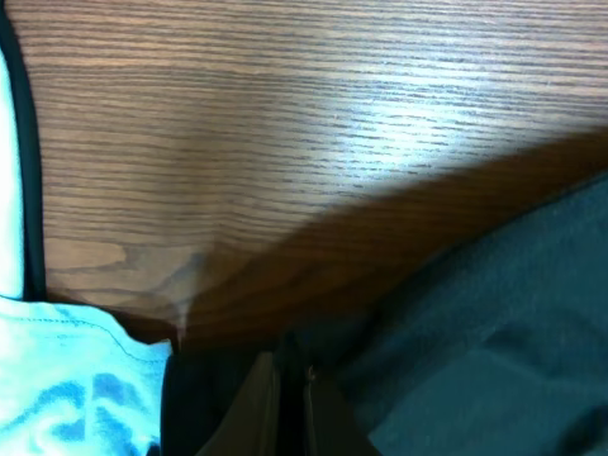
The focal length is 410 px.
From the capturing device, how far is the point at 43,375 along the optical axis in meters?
0.210

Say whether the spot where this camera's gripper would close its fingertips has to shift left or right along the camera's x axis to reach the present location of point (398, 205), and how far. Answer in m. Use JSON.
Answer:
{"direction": "right", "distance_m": 0.050}

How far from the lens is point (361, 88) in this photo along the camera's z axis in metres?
0.197

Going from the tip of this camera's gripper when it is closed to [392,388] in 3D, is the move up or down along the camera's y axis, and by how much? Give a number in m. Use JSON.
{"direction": "down", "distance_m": 0.051}

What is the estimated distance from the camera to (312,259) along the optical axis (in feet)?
0.698

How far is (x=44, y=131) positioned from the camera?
0.200 meters

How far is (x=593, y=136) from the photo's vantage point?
0.660ft

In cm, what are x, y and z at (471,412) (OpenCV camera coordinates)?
(9.2, 10.1, 22.6)

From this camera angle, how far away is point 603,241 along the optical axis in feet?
0.693

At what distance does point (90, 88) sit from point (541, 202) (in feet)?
0.745

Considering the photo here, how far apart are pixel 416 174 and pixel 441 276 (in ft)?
0.176

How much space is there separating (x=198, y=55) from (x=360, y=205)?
107mm

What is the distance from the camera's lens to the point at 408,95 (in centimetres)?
19.7

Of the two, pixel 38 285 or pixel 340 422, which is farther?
pixel 38 285

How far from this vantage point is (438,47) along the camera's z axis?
193 mm

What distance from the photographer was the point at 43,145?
0.660 feet

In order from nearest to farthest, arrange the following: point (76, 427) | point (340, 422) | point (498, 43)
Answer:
point (340, 422)
point (498, 43)
point (76, 427)

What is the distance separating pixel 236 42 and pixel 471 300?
0.173 m

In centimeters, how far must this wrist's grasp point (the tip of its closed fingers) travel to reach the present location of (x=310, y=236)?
11.9

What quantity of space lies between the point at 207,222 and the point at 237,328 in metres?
0.060

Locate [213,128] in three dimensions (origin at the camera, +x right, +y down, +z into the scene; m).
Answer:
(-0.044, -0.049, 0.200)

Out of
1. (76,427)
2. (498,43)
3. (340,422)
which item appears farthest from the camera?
(76,427)

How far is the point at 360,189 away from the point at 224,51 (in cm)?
9.3

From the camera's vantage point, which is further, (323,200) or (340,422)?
(323,200)

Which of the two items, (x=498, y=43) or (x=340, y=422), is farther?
(x=498, y=43)

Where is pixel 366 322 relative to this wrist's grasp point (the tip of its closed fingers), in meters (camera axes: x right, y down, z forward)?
(0.036, 0.015, 0.121)

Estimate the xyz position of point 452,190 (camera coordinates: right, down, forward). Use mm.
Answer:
(74, -19, 206)
